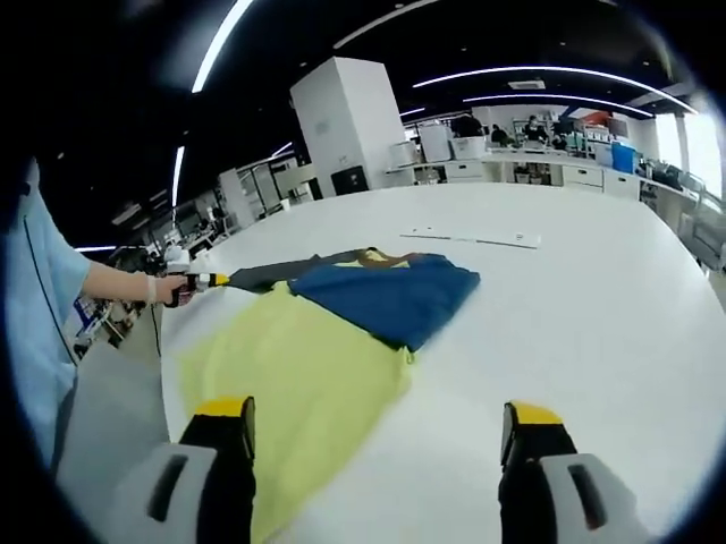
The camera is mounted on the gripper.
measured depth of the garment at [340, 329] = 28.6cm
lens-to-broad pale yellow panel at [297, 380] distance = 23.0cm
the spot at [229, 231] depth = 414.9cm
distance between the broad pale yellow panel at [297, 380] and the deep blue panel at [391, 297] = 15.0cm
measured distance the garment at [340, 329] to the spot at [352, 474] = 17.5cm
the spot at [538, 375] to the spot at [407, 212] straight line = 59.0cm
